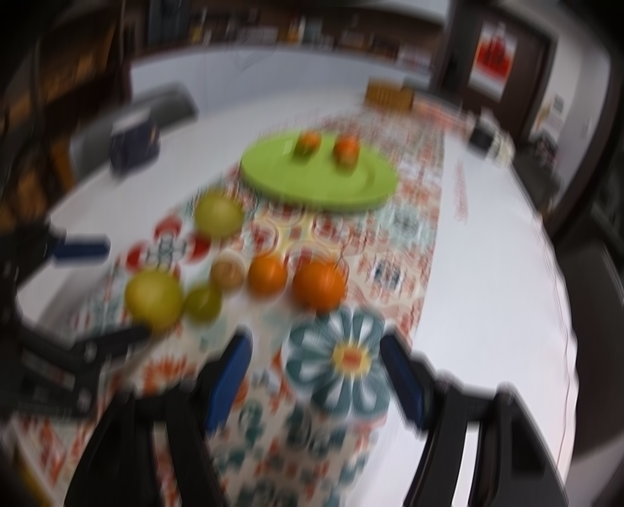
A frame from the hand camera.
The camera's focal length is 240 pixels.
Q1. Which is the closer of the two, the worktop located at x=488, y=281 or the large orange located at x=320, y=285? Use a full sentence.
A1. In the depth comparison of the worktop located at x=488, y=281 and the large orange located at x=320, y=285, the closer one is the large orange.

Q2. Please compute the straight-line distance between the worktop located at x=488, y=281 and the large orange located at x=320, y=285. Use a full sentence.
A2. In the real scene, the worktop located at x=488, y=281 and the large orange located at x=320, y=285 are separated by 21.5 cm, point to point.

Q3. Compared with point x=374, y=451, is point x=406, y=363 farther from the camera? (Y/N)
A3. N

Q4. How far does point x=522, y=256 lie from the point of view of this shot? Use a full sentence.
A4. The camera sees point x=522, y=256 at a depth of 28.3 cm.

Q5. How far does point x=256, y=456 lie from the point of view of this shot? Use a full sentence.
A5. The camera's distance to point x=256, y=456 comes out to 11.5 cm.

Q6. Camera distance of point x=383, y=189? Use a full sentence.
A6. From the lens, point x=383, y=189 is about 28.2 cm away.

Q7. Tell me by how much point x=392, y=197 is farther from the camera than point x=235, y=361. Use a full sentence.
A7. Behind point x=235, y=361, at a greater camera distance, sits point x=392, y=197, by 21.0 cm.

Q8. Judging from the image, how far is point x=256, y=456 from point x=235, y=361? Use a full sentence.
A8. In the real scene, point x=256, y=456 and point x=235, y=361 are separated by 8.1 cm, point to point.

